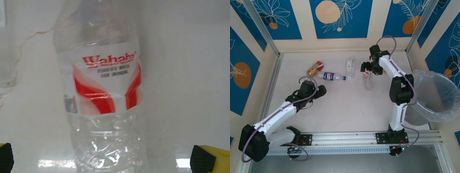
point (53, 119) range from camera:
20.1 centimetres
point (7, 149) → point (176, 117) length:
15.2 centimetres
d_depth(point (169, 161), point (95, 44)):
8.2 centimetres
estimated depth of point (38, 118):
20.2 centimetres
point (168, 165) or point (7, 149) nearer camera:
point (7, 149)
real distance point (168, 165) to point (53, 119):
13.3 centimetres
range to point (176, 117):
18.8 centimetres
